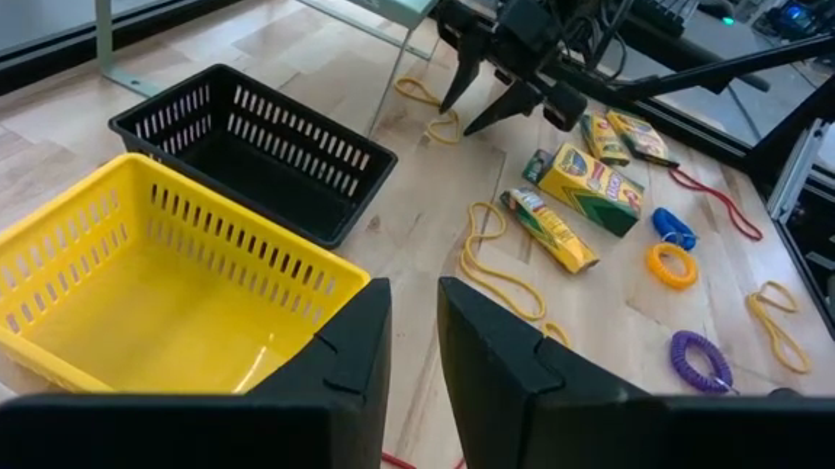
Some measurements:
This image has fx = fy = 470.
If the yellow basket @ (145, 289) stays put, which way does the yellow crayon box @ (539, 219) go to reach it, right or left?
Left.

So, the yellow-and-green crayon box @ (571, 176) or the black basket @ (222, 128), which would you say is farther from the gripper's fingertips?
The yellow-and-green crayon box.

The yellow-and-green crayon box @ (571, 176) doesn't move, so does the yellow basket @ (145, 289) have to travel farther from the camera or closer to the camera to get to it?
Farther.

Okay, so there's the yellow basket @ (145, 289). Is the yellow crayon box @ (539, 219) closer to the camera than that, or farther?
Farther.

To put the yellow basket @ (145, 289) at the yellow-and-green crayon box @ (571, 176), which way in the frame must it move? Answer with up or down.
Up.

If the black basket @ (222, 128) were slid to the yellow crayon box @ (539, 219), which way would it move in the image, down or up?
Down.

